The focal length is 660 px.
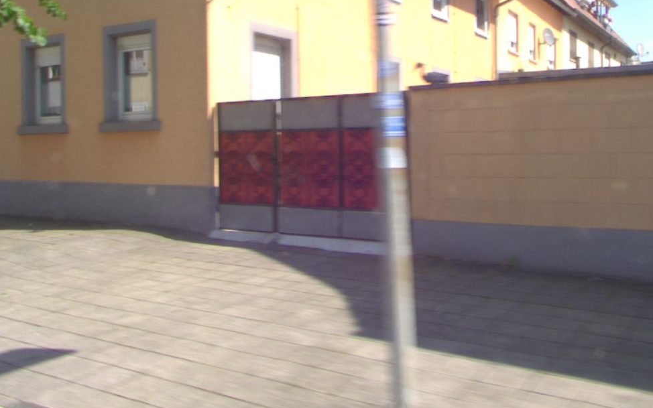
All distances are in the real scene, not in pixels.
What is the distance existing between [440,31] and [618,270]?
1097 cm

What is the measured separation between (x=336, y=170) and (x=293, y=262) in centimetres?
160

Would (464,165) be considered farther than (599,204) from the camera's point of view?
Yes

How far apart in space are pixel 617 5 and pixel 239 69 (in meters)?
34.1

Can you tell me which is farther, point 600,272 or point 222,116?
point 222,116

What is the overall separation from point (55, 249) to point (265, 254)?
2.68m

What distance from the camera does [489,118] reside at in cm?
720

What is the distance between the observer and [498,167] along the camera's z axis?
7.20m

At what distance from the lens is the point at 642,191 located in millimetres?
6364

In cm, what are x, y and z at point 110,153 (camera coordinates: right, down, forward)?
(-354, -80, 1093)

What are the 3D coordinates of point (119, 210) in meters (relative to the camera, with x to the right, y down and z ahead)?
(-3.36, 0.08, 10.86)

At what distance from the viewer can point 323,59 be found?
39.5 ft

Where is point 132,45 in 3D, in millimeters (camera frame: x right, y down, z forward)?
(-3180, -2511, 10787)

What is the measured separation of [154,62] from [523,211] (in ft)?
20.3

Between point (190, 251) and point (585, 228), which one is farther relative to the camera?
point (190, 251)

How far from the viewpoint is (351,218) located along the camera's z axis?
27.9 ft

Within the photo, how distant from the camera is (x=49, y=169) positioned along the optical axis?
1186 centimetres

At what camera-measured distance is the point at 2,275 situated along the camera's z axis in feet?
24.1

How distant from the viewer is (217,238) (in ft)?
31.1

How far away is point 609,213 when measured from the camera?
6.55 metres

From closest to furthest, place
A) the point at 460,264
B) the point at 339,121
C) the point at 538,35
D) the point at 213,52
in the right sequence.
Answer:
the point at 460,264 → the point at 339,121 → the point at 213,52 → the point at 538,35

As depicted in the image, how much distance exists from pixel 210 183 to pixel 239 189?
1.52ft

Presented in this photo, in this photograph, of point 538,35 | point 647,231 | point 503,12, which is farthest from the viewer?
point 538,35
